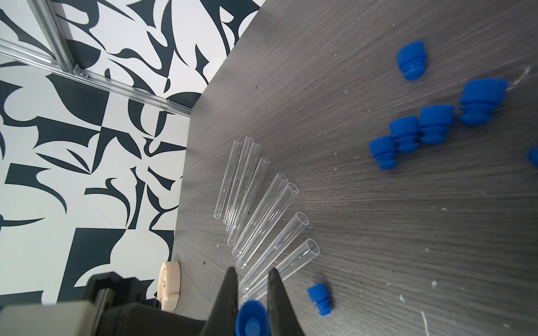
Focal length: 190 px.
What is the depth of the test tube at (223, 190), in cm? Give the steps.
Physical size ~ 15.1 cm
Edges: (216, 218), (238, 141)
Size in pixels = sqrt((238 - 216)**2 + (218 - 141)**2) = 80 px
Distance from the camera = focal length * physical size / size in pixels = 190 * 15.1 / 80 = 35.9 cm
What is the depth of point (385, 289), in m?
0.130
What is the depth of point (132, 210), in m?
0.662
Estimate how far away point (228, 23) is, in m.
0.462
